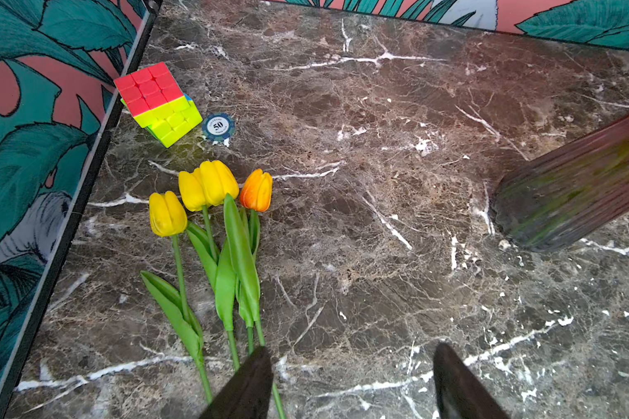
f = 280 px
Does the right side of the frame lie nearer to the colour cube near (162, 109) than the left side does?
No
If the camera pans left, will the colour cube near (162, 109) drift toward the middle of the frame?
Yes
